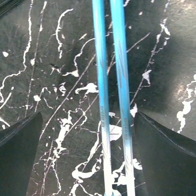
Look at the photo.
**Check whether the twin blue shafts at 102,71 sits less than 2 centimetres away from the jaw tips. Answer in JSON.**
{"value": false}

